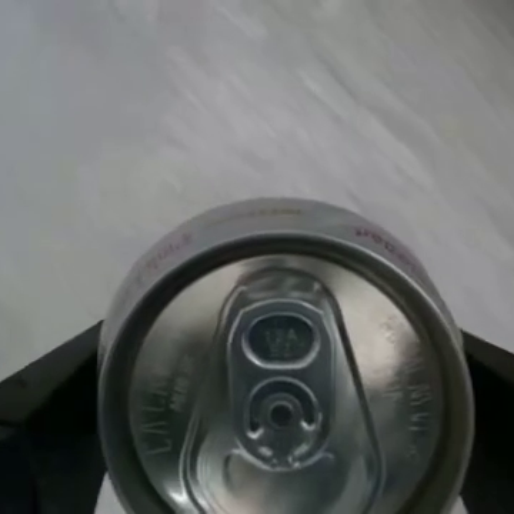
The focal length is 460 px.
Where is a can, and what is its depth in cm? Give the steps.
Location: (286, 390)
Edge pixels: (98, 357), (461, 354)
Apparent size = sqrt((461 - 98)^2 + (357 - 354)^2) = 363 px
Actual size ≈ 5.8 cm
Distance = focal length * actual size / apparent size = 460 * 5.8 / 363 = 7.3 cm
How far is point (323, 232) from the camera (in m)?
0.07
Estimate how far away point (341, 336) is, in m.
0.07
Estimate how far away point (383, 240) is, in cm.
7.7
